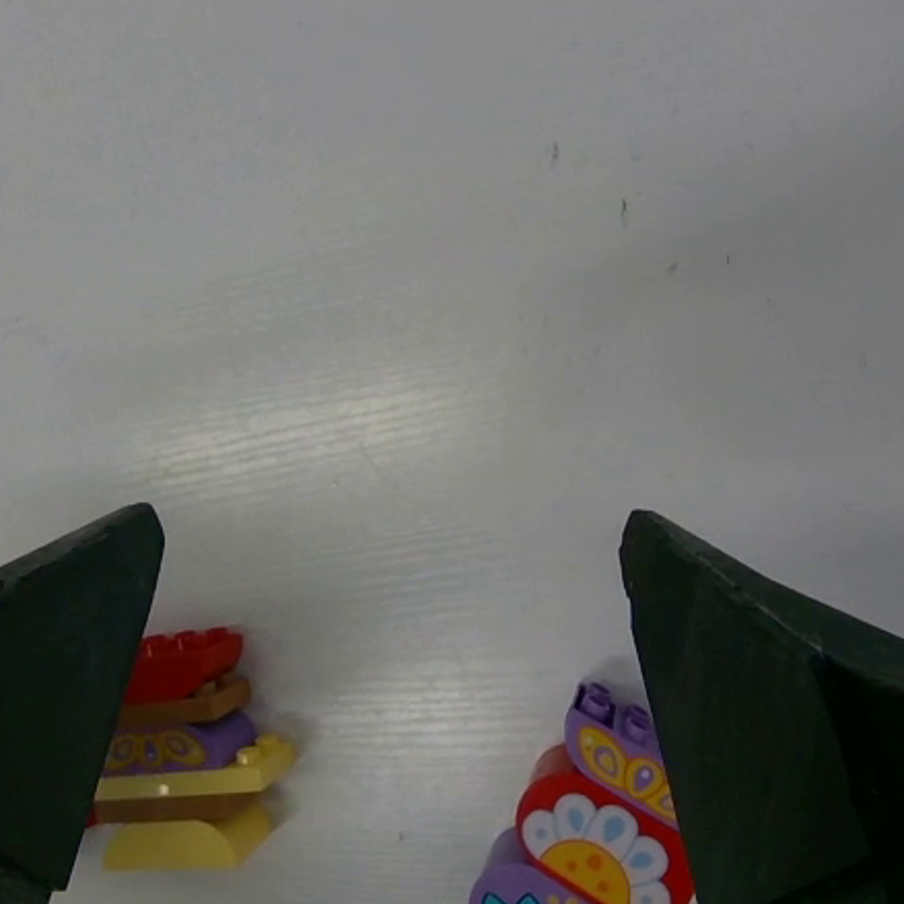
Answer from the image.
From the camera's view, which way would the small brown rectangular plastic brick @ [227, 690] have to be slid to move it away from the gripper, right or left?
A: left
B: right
A
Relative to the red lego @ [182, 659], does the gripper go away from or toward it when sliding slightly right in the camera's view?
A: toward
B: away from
B
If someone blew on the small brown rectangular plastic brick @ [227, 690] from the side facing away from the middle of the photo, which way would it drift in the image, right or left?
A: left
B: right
B
